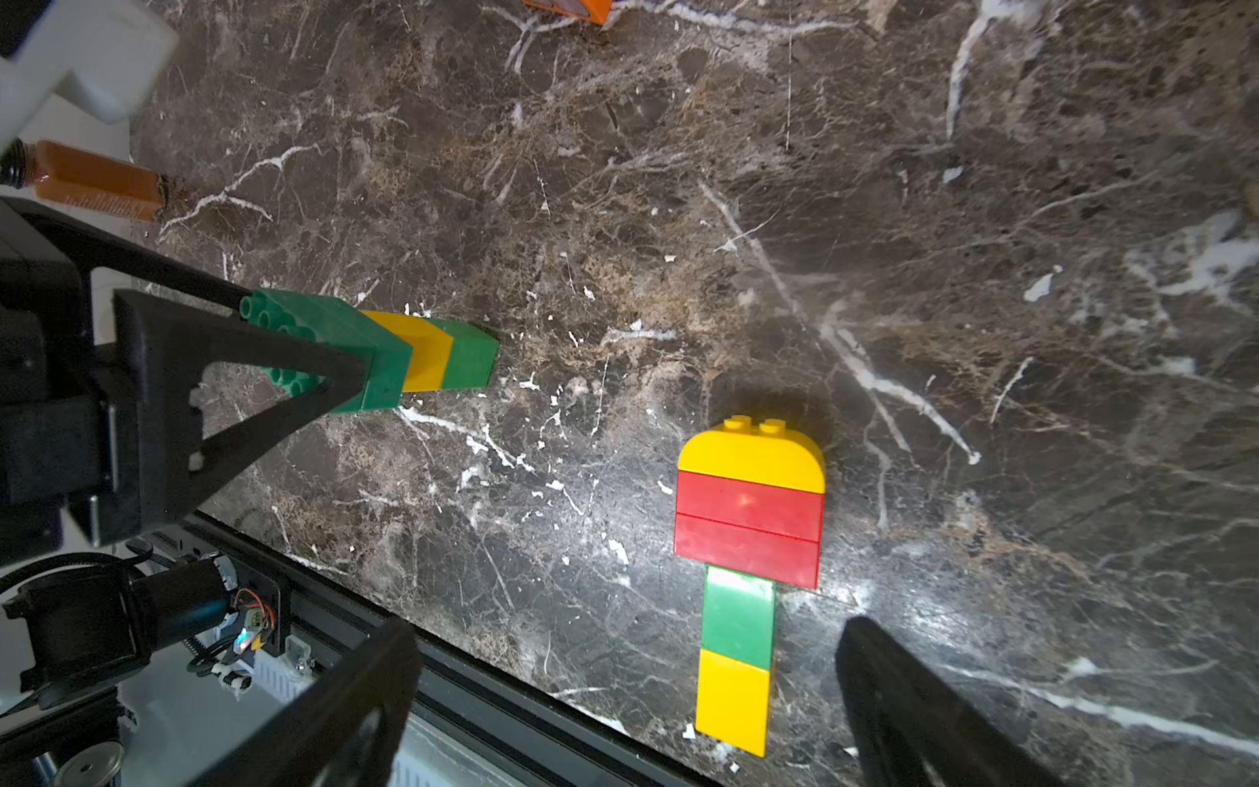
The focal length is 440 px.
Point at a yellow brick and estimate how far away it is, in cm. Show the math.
Pixel: (732, 706)
Endpoints: (729, 743), (736, 660)
Apparent size = √((736 − 729)² + (743 − 660)²) = 83 px
Physical size ≈ 3.8 cm
Distance = focal length × physical size ÷ apparent size = 440 × 3.8 ÷ 83 = 20.1 cm
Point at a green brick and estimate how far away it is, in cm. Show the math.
Pixel: (736, 629)
Endpoints: (735, 659), (742, 574)
Apparent size = √((742 − 735)² + (659 − 574)²) = 85 px
Physical size ≈ 3.7 cm
Distance = focal length × physical size ÷ apparent size = 440 × 3.7 ÷ 85 = 19.2 cm
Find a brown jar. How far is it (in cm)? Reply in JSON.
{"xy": [133, 189], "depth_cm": 46.2}
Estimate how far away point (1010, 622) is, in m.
0.182
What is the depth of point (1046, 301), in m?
0.173
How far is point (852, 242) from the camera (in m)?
0.201
